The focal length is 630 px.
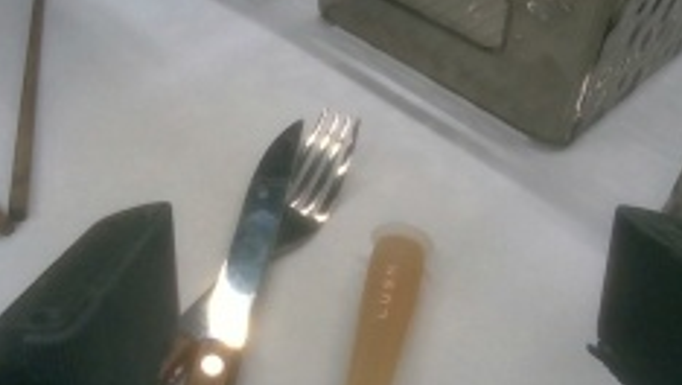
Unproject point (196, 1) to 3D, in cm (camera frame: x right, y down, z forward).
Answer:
(-7.9, -10.5, 34.8)

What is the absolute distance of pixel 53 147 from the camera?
0.881 feet

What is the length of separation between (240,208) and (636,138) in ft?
0.545

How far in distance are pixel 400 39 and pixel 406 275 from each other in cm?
13.1

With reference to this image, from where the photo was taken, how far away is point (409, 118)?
10.91 inches

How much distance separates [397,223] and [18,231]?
143mm

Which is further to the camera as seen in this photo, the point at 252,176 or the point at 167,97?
the point at 167,97

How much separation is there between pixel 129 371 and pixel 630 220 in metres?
0.074

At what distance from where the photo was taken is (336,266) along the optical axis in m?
0.224

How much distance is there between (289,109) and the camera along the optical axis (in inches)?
11.14

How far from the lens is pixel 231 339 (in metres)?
0.197

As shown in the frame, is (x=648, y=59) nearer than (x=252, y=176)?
No

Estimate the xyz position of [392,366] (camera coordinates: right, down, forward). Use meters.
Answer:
(0.015, 0.051, 0.187)

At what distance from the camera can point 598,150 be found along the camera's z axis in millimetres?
261

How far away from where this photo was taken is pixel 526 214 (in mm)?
239

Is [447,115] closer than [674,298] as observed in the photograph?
No

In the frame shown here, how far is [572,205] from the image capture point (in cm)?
24.1

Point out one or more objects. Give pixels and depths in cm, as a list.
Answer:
- knife (225,331): 19.9 cm
- fork (322,161): 25.5 cm
- spoon (371,360): 18.7 cm
